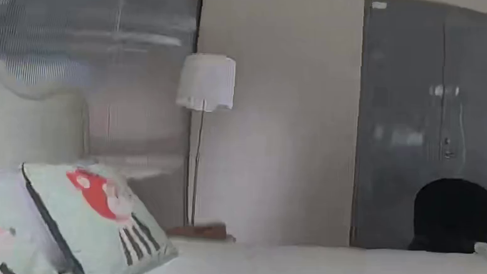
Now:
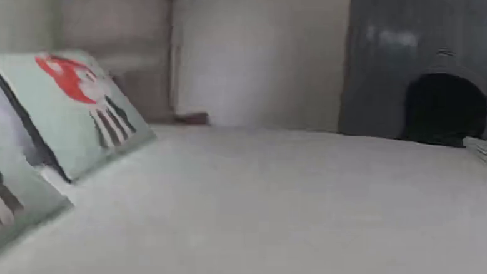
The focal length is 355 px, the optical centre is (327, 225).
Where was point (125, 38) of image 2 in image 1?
[146, 145]
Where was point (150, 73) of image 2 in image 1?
[170, 180]
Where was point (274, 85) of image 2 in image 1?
[288, 194]
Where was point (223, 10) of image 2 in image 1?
[239, 121]
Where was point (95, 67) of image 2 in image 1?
[122, 184]
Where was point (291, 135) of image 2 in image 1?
[308, 252]
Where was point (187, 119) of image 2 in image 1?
[207, 231]
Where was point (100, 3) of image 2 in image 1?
[123, 110]
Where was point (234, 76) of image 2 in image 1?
[250, 184]
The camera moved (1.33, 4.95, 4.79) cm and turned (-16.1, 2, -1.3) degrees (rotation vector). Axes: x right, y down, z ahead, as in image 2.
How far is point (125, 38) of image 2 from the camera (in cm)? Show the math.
Same point in image 1: (146, 145)
Lens distortion: too large to triangulate
Estimated depth ≈ 172.1 cm
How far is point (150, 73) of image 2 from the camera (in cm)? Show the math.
Same point in image 1: (170, 180)
Lens distortion: too large to triangulate
Estimated depth ≈ 213.0 cm
